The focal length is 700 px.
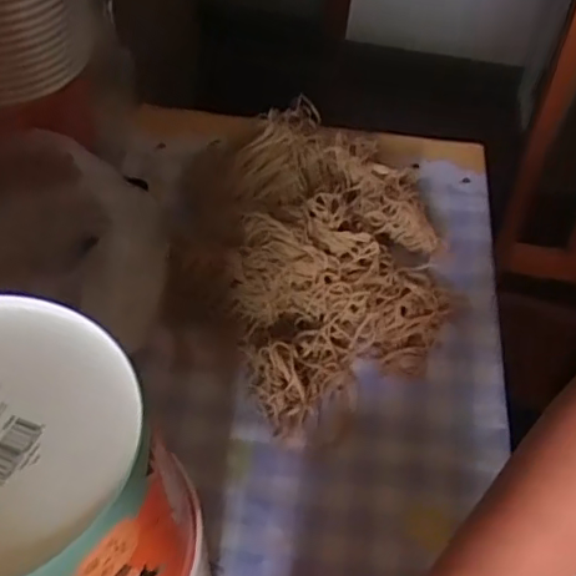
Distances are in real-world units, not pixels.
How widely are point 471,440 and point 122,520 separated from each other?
0.386 metres

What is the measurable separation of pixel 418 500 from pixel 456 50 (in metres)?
2.069

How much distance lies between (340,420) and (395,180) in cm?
26.6

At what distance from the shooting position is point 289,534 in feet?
1.705

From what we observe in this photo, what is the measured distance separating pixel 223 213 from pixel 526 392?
0.763m

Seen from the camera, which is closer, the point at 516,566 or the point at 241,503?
the point at 516,566

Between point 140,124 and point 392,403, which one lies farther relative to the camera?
point 140,124

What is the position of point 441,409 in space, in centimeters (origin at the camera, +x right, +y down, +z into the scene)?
(13.5, 10.6, 60.1)

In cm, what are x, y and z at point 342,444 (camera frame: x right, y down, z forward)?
(4.5, 13.0, 57.1)

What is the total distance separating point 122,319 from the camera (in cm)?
58.2

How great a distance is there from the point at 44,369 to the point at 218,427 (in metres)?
0.297

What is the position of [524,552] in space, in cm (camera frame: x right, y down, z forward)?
(11.1, 12.4, 31.4)

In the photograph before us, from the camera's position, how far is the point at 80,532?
254 mm

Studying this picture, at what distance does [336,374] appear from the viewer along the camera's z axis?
0.598 m

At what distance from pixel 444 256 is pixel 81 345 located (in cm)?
45.7

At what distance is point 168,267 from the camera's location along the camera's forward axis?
59.8cm

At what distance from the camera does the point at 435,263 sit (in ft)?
2.226

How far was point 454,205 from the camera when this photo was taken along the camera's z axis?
0.774 meters

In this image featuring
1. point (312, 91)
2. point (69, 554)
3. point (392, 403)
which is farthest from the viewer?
point (312, 91)

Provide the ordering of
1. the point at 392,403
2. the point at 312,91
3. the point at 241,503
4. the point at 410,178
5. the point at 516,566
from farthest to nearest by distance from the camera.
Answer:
the point at 312,91, the point at 410,178, the point at 392,403, the point at 241,503, the point at 516,566

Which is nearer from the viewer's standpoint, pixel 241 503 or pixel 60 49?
pixel 241 503

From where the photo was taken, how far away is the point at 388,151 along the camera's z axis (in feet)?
2.638

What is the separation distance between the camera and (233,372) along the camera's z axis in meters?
0.608
